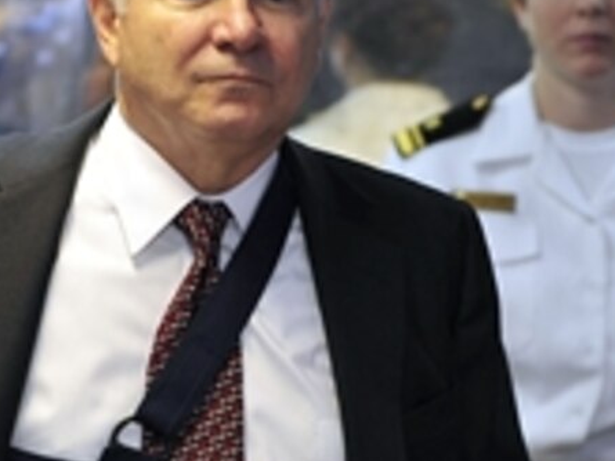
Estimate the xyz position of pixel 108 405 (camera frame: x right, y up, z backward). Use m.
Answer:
(-0.22, -0.20, -2.61)

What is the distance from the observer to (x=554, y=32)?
4.08 metres

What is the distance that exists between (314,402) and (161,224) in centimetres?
27

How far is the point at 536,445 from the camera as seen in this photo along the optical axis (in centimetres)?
393

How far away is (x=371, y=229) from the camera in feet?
9.18

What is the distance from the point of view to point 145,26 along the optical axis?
2680 millimetres

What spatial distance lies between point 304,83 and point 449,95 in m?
1.87

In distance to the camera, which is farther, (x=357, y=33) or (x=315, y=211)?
(x=357, y=33)

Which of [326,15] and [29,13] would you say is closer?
[326,15]

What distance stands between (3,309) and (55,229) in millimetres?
119

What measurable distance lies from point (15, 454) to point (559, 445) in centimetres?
152

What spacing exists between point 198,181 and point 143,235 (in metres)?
0.10

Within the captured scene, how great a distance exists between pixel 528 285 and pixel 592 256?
0.41 ft

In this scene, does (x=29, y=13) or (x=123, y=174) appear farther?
(x=29, y=13)

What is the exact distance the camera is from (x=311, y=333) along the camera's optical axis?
271 cm

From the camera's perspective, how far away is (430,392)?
2.75m

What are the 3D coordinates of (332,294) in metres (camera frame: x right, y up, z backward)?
(0.03, -0.07, -2.71)

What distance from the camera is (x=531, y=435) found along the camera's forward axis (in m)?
3.94

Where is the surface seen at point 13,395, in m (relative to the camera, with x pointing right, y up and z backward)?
(-0.32, -0.18, -2.59)

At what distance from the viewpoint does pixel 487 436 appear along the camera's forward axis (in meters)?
2.81

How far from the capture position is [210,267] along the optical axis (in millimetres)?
2698
